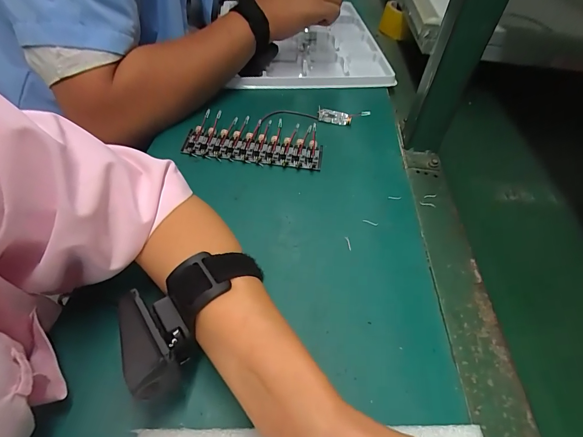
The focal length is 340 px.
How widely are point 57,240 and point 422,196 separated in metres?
0.337

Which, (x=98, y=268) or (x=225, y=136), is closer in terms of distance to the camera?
(x=98, y=268)

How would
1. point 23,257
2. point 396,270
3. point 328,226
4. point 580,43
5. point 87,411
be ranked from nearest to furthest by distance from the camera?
point 23,257 → point 87,411 → point 396,270 → point 328,226 → point 580,43

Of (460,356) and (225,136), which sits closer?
(460,356)

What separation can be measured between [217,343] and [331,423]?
0.254 ft

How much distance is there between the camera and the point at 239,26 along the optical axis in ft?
1.447

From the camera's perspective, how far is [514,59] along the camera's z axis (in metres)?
0.533

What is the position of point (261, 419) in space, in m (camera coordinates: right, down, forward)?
(-0.015, 0.102, 0.171)

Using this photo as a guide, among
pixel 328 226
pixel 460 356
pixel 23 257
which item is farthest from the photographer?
pixel 328 226

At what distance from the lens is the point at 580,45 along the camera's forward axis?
521mm

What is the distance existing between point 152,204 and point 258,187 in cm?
14.5

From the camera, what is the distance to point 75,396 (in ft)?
0.761

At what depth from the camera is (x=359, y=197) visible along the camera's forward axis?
1.193 feet

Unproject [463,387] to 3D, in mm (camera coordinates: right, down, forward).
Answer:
(127, 124, 245)

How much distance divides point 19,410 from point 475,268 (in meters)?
0.350

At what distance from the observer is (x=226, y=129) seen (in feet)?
1.365

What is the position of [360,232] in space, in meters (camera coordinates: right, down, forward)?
(0.070, 0.014, 0.338)

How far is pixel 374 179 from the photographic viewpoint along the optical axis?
0.380 metres

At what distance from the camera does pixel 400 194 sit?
1.223 feet

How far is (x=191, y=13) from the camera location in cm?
62.8

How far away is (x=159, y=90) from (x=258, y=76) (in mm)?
158

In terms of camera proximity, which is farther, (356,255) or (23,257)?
(356,255)

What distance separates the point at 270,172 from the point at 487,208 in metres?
0.355
